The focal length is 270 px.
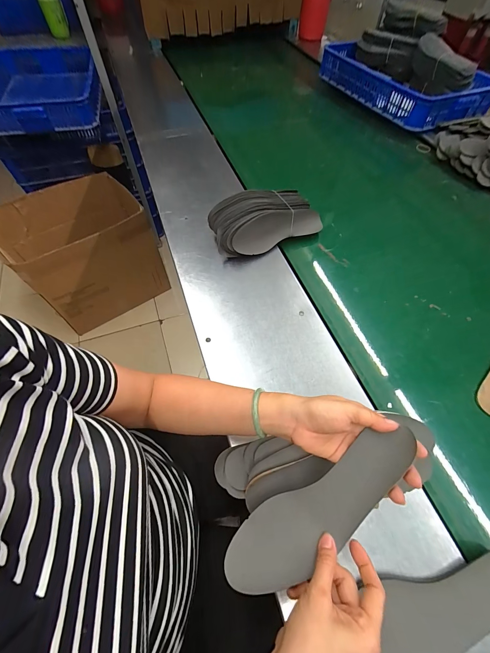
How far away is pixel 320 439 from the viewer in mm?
309

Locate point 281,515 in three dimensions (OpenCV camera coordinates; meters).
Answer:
(0.043, 0.226, 0.320)

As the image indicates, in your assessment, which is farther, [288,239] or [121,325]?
[121,325]

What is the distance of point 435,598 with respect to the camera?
1.044 ft

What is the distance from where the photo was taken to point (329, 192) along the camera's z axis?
140.0 centimetres

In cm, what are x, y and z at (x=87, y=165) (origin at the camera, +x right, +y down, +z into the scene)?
(-76.3, -77.9, 129.7)

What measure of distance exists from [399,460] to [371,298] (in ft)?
1.287

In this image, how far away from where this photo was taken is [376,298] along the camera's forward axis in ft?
1.985

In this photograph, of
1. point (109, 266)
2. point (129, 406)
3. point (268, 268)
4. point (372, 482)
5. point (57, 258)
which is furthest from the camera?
point (109, 266)

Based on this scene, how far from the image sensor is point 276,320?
539mm

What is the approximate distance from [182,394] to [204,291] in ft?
0.889

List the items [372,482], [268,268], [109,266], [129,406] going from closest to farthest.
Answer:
[372,482] < [129,406] < [268,268] < [109,266]

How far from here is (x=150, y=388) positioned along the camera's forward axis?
0.369 meters

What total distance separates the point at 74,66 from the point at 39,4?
63.2cm

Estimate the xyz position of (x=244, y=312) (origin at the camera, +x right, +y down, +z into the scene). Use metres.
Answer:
(-0.001, -0.029, 0.551)

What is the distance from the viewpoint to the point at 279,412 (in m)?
0.315

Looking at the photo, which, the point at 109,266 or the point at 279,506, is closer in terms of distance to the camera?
the point at 279,506

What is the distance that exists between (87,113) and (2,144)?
543 millimetres

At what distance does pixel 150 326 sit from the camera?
4.612ft

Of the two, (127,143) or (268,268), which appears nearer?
(268,268)

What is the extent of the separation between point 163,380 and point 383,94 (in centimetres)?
129.5

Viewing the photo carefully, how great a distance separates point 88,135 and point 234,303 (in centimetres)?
120.3

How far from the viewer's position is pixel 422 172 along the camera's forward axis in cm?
92.2
